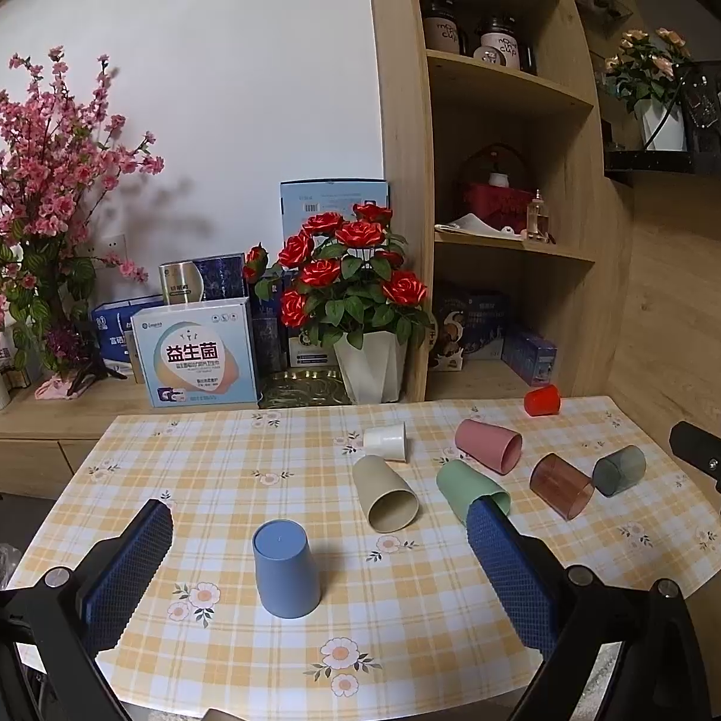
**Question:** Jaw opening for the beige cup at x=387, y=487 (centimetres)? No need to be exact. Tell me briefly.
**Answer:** My estimate is 6 centimeters.

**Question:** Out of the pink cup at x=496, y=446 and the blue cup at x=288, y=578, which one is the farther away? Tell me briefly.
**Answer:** The pink cup is deeper.

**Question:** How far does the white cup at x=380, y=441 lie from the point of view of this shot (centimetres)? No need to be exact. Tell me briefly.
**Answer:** Maybe 57 centimeters.

